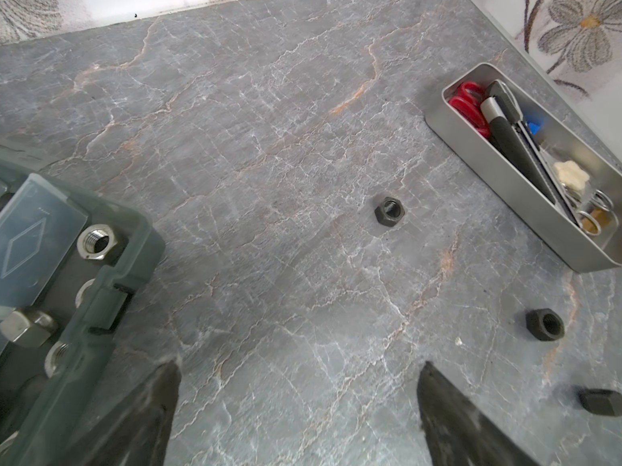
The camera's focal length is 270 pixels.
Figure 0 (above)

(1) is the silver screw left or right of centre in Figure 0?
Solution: left
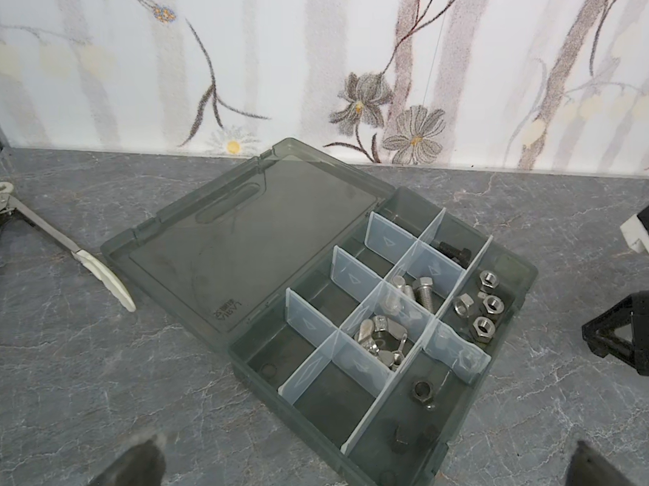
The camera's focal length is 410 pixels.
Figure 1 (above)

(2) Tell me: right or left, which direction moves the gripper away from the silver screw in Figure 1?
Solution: left
